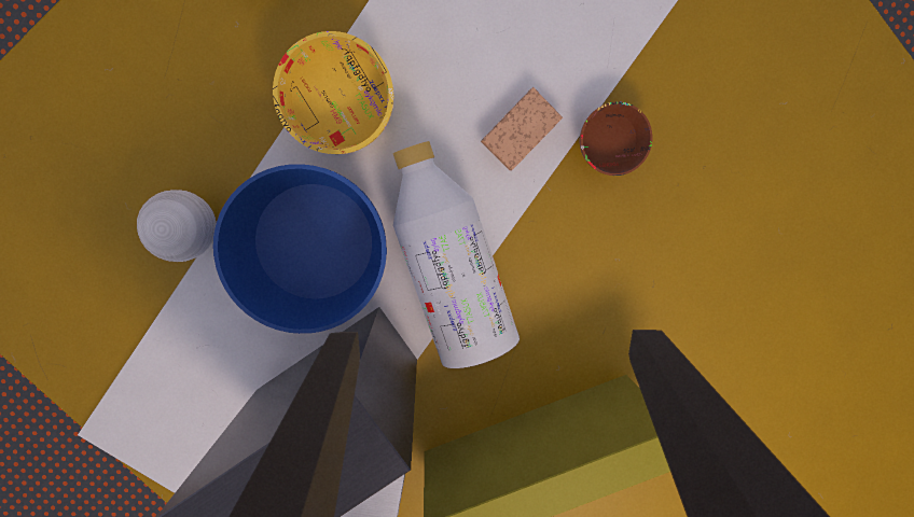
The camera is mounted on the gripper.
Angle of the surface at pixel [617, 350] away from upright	90 degrees
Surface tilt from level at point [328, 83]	0 degrees
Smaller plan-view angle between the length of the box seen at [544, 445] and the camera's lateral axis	21 degrees
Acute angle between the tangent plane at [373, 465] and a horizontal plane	0 degrees
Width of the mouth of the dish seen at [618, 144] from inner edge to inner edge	5.5cm
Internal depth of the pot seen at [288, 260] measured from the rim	5.4cm
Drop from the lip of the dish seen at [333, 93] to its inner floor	3.2cm
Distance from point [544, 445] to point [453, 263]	16.2cm
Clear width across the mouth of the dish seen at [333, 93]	8.3cm
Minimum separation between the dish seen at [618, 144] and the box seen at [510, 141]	1.7cm
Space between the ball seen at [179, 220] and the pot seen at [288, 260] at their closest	1.2cm
